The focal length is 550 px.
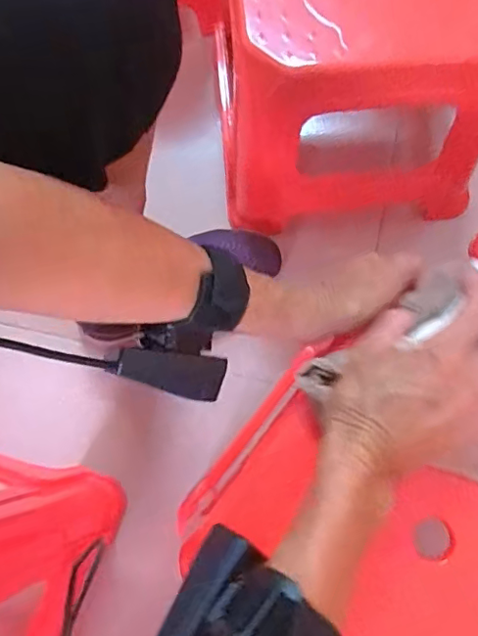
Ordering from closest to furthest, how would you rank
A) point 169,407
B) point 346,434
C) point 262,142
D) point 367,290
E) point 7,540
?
point 346,434 < point 367,290 < point 7,540 < point 262,142 < point 169,407

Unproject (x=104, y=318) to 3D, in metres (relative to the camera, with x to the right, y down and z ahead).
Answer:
(-0.072, 0.000, 0.305)

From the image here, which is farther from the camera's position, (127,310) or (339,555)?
(127,310)

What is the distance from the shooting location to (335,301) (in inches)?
14.41

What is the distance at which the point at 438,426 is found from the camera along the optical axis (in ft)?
1.00

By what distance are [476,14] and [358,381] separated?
350 millimetres

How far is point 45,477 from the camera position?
1.869 ft

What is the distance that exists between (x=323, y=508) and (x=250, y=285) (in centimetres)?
13.4

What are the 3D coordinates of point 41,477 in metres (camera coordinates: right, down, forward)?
(-0.192, 0.156, 0.565)

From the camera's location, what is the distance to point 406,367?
0.31m

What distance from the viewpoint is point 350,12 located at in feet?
1.51

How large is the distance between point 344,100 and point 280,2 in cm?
9.7

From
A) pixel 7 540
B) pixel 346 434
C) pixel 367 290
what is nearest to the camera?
pixel 346 434

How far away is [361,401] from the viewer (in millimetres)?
305

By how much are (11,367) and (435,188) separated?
53.4cm

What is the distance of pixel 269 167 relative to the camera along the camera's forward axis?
0.56 m

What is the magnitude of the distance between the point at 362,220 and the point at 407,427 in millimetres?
424

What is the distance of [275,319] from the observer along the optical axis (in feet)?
1.20

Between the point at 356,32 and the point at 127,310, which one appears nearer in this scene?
the point at 127,310

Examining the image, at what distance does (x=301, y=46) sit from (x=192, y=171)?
412 millimetres

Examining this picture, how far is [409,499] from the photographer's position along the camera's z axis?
0.36 meters

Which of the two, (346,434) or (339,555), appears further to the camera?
(346,434)

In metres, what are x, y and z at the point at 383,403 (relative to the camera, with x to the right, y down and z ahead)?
(0.080, 0.047, 0.304)
